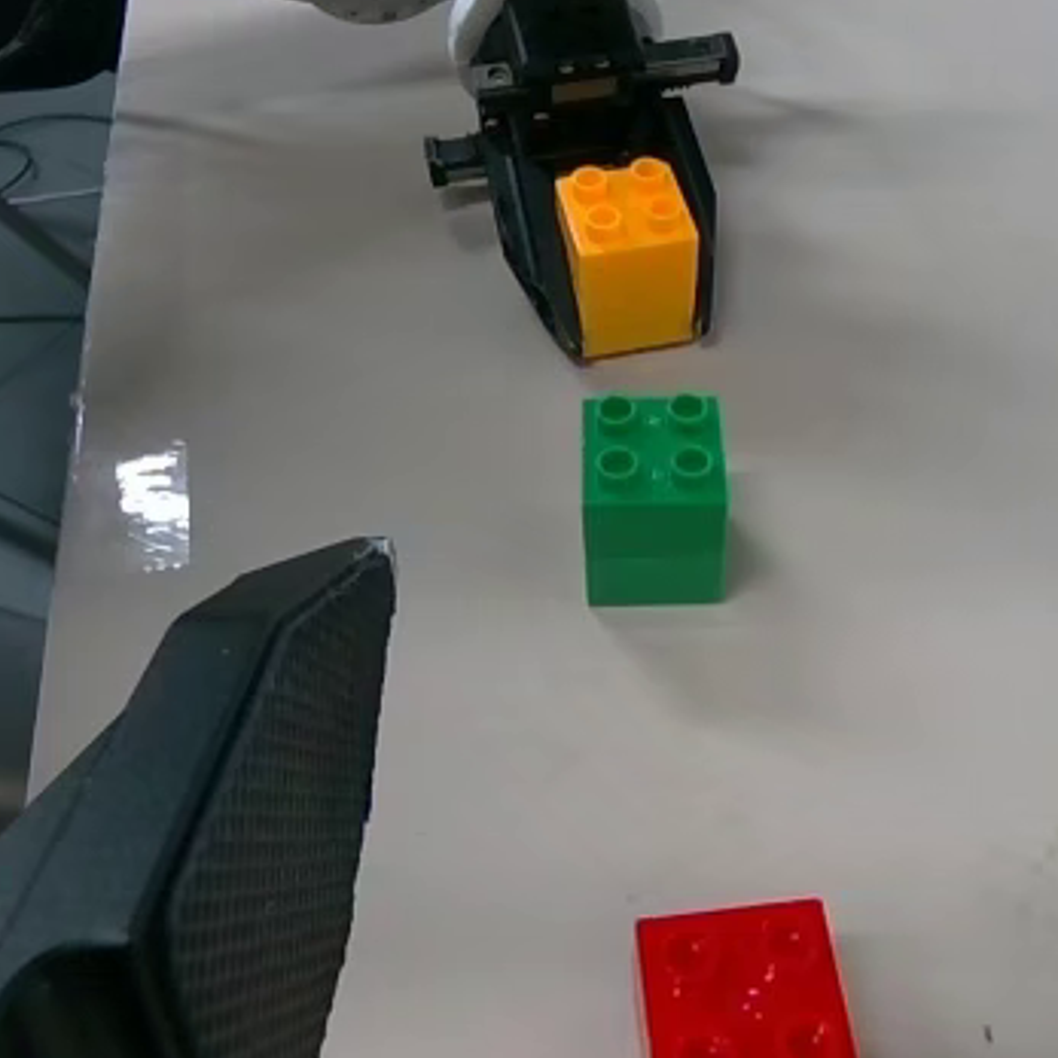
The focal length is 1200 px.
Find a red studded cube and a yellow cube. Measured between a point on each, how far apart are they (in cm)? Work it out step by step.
Red studded cube: at (745, 1013), depth ≈ 17.0 cm
Yellow cube: at (629, 221), depth ≈ 28.7 cm
Gap in the image plane ≈ 13.7 cm
Depth gap = 28.7 − 17.0 = 11.7 cm
Total distance = √(gap in the image plane² + depth gap²) = √(13.7² + 11.7²) = 18.0 cm
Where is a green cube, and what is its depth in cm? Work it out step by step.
Position in the image: (657, 458)
Opposite edges: (655, 400), (655, 602)
Span in pixels = 602 − 400 = 202 px
True span ≈ 4.2 cm
Distance from the camera = focal length × true span ÷ span in pixels = 1200 × 4.2 ÷ 202 = 25.0 cm
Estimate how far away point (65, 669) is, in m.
0.272
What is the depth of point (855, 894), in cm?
20.9
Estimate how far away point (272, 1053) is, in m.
0.069
